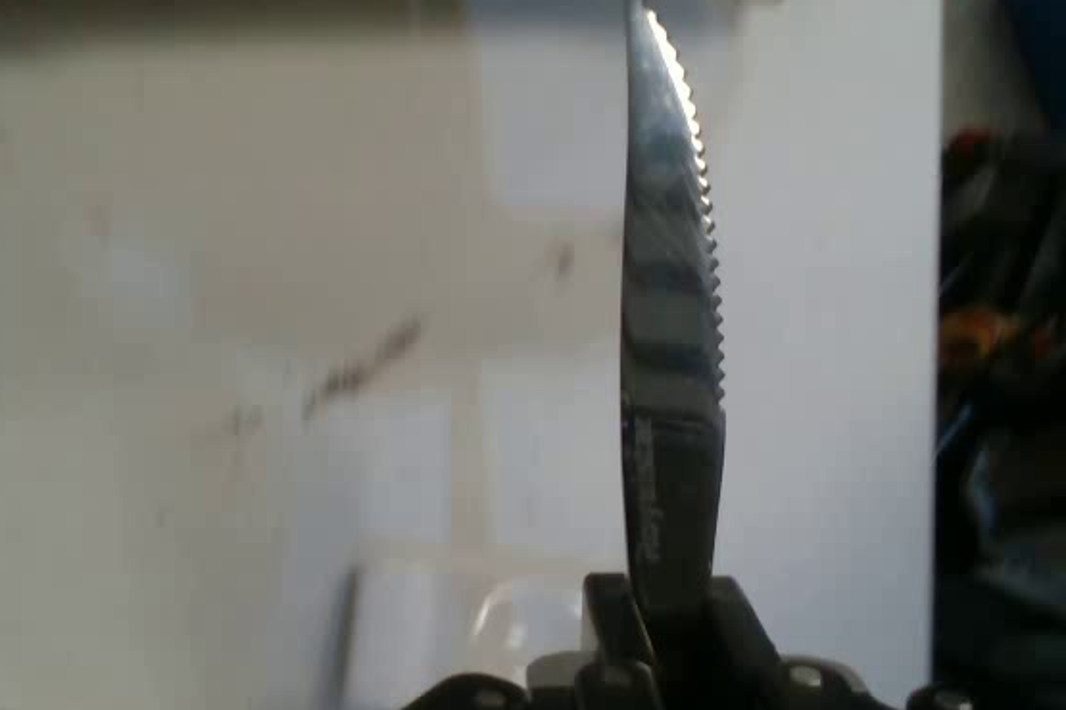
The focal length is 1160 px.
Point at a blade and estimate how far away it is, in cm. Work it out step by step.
Pixel: (671, 306)
Opposite edges: (623, 307), (717, 305)
Apparent span = √((717 - 623)² + (307 - 305)²) = 94 px
Real span ≈ 1.3 cm
Distance from the camera = focal length · real span / apparent span = 1160 · 1.3 / 94 = 16.0 cm
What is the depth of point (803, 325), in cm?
37.6
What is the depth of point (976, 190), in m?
0.71
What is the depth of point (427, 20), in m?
0.38
